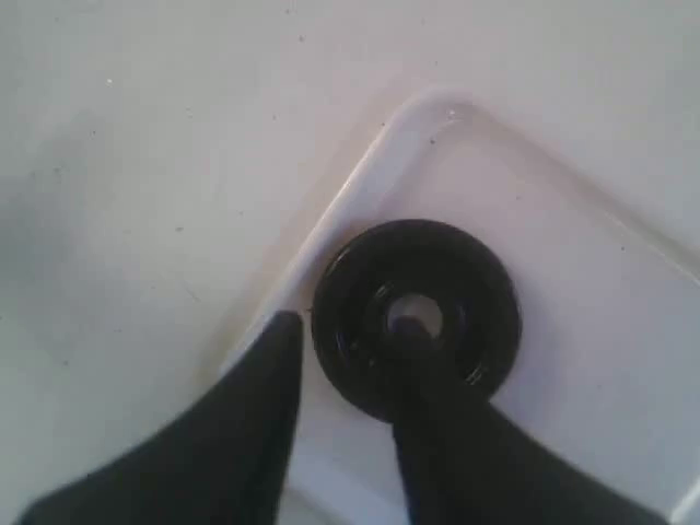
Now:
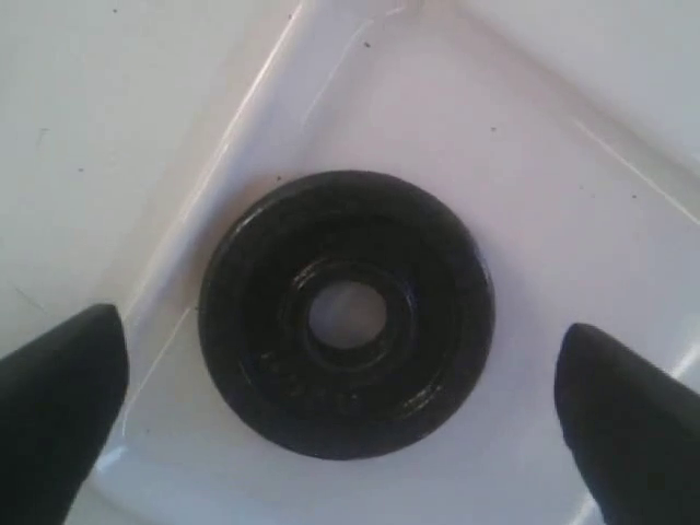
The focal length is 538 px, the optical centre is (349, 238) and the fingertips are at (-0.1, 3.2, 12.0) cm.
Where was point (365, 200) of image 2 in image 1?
[431, 238]
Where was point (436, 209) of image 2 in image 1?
[481, 249]
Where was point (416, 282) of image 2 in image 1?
[465, 300]
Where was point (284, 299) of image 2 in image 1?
[370, 304]
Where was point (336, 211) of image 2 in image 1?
[410, 244]
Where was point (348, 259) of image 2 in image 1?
[417, 278]
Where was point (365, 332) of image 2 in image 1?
[428, 331]
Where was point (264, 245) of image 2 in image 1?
[360, 265]
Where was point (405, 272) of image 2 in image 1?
[457, 292]
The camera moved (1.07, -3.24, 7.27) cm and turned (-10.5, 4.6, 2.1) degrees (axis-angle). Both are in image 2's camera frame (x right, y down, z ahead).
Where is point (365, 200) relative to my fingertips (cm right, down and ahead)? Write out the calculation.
In image 1: (431, 238)
Lens distortion: small
Without the rotation = (431, 238) rotated by (10.5, -4.6, -2.1) degrees = (386, 136)
Shift in y = 136 - 200 = -64 px
Pixels from centre = 136 - 238 = -102 px
Depth = (focal length * move down - pixels from centre * move ahead) / shift = (538 * (-3.24) - (-102) * 7.27) / (-64) = (-1743.12 - (-741.54)) / (-64) = -1001.58 / (-64) = 15.6 cm
Right of the camera = (x - centre x) * depth / focal length = (365 - 349) * 15.6 / 538 = 0.5 cm
Down from the camera = (y - centre y) * depth / focal length = (200 - 238) * 15.6 / 538 = -1.1 cm
From the fingertips = (right, down, depth) - fingertips = (0.5, -1.1, 15.6) - (-0.1, 3.2, 12.0) = (0.6, -4.3, 3.6) cm
Is that point where the fingertips would close? no
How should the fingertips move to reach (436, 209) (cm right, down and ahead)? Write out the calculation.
In image 1: (481, 249)
Lens distortion: small
Without the rotation = (481, 249) rotated by (10.5, -4.6, -2.1) degrees = (436, 146)
Shift in y = 146 - 209 = -63 px
Pixels from centre = 146 - 238 = -92 px
Depth = (focal length * move down - pixels from centre * move ahead) / shift = (538 * (-3.24) - (-92) * 7.27) / (-63) = (-1743.12 - (-668.84)) / (-63) = -1074.28 / (-63) = 17.1 cm
Right of the camera = (x - centre x) * depth / focal length = (436 - 349) * 17.1 / 538 = 2.8 cm
Down from the camera = (y - centre y) * depth / focal length = (209 - 238) * 17.1 / 538 = -0.9 cm
From the fingertips = (right, down, depth) - fingertips = (2.8, -0.9, 17.1) - (-0.1, 3.2, 12.0) = (2.9, -4.1, 5.1) cm
Is that point where the fingertips would close? no
